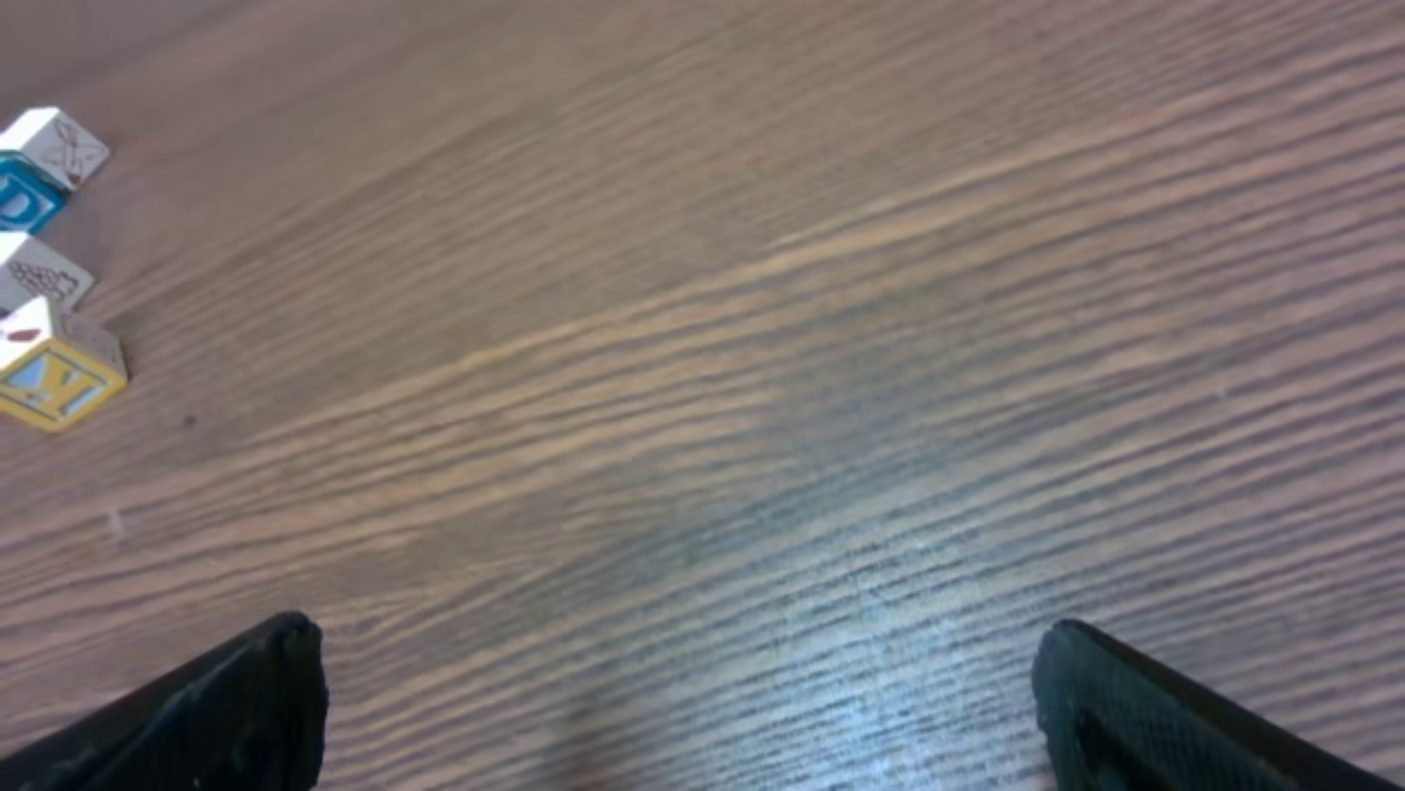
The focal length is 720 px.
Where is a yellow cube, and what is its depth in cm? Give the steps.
Location: (60, 354)
Edge pixels: (63, 310), (63, 429)
Size in the image = 429 - 310 = 119 px
Real size ≈ 4.3 cm
Distance = focal length × real size / size in the image = 720 × 4.3 / 119 = 26.0 cm
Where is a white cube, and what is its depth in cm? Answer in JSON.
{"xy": [47, 135], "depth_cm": 35.8}
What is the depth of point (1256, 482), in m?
0.128
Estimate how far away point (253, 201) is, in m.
0.307
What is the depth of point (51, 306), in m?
0.253
